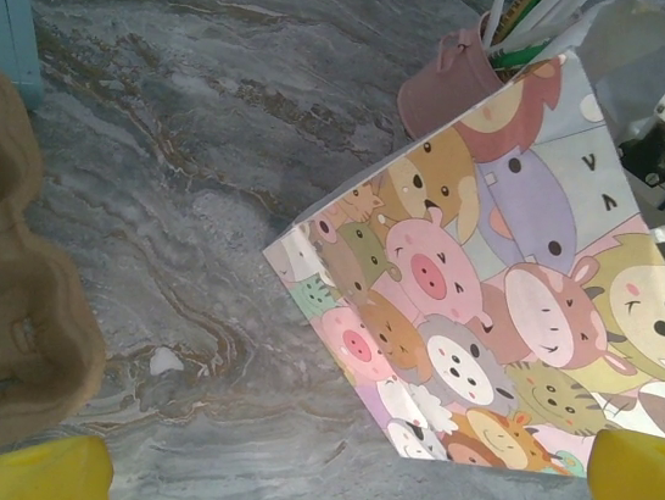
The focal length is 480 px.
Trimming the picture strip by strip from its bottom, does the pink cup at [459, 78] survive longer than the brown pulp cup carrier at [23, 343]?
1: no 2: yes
2
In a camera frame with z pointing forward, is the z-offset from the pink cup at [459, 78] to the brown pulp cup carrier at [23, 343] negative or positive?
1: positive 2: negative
2
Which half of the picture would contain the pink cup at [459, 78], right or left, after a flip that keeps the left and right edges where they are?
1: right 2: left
1
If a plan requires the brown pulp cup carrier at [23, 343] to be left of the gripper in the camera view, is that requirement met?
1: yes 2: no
1
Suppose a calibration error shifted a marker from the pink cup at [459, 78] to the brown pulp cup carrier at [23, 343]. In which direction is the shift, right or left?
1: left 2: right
1
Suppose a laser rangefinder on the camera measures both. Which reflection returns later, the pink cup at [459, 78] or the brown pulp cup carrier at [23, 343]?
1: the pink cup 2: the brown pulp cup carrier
1
